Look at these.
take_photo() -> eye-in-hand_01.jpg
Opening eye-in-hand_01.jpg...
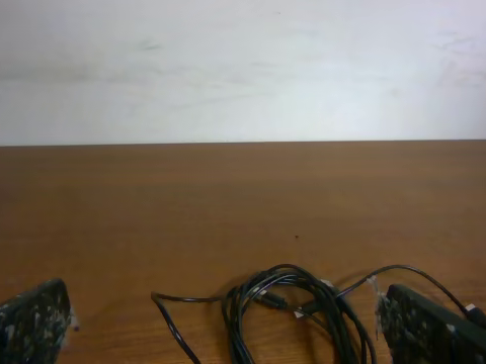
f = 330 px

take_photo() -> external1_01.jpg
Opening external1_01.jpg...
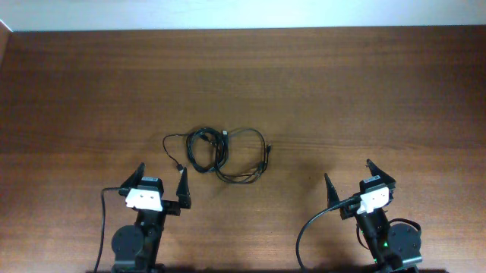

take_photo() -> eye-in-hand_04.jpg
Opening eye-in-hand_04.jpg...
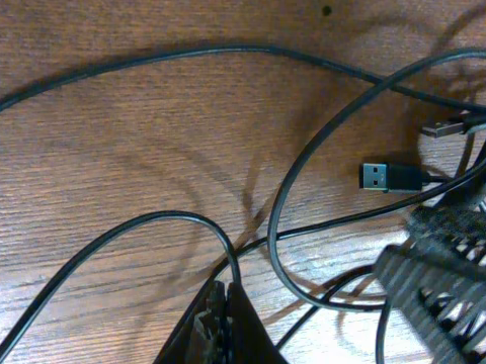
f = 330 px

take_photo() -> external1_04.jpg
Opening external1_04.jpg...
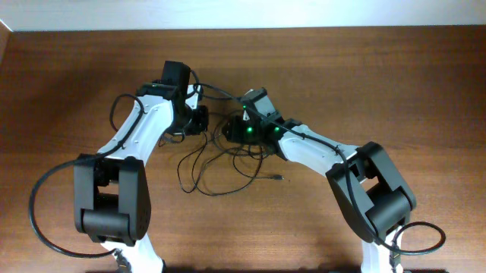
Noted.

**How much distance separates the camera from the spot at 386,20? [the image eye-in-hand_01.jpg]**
Approx. 57.7cm

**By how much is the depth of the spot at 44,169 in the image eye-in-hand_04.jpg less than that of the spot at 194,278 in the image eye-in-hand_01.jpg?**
20.0cm

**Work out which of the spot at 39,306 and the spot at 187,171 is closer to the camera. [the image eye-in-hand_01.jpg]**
The spot at 39,306

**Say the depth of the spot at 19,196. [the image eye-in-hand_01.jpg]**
Approx. 43.3cm

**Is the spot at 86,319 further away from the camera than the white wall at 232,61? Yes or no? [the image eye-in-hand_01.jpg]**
No

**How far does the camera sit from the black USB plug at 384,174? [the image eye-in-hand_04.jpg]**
Approx. 16.0cm

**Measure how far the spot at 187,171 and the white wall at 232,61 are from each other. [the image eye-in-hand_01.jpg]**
Approx. 21.0cm

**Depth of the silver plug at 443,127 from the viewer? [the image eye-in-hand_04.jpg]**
Approx. 16.1cm

